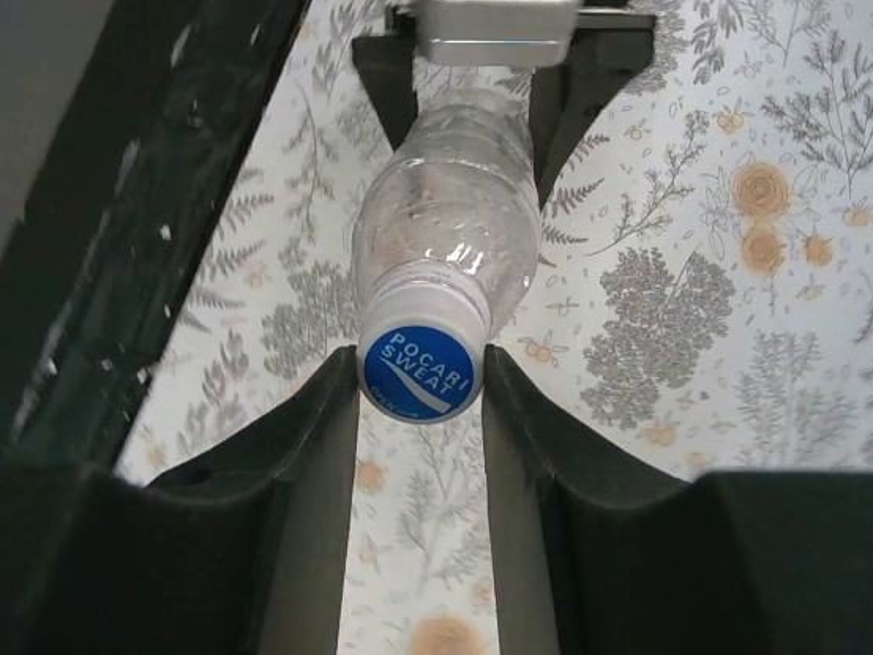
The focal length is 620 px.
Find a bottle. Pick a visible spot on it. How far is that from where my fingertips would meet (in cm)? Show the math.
Where the fingertips would meet: at (422, 363), depth ≈ 14.9 cm
Bottle: at (447, 229), depth ≈ 16.5 cm
Ahead = object depth − fingertip depth = 16.5 − 14.9 = 1.6 cm
Right of the fingertips ≈ 0.6 cm
Down from the fingertips ≈ -3.3 cm
Straight-line distance = √(ahead² + right² + down²) = √(1.6² + 0.6² + (-3.3)²) = 3.7 cm
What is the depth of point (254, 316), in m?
0.404
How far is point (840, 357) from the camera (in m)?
0.410
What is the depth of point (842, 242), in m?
0.419
